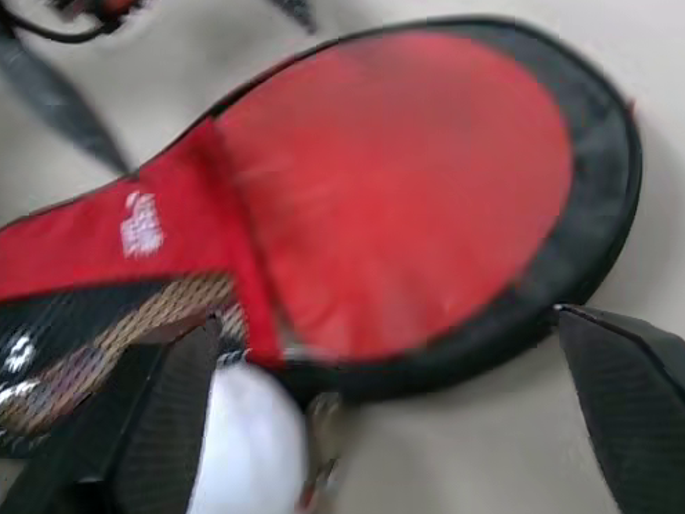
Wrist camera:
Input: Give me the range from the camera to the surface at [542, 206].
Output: 19.3 cm
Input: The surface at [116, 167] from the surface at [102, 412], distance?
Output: 12.9 cm
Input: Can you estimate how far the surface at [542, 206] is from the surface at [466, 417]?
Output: 7.8 cm
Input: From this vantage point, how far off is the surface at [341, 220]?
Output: 21.0 cm
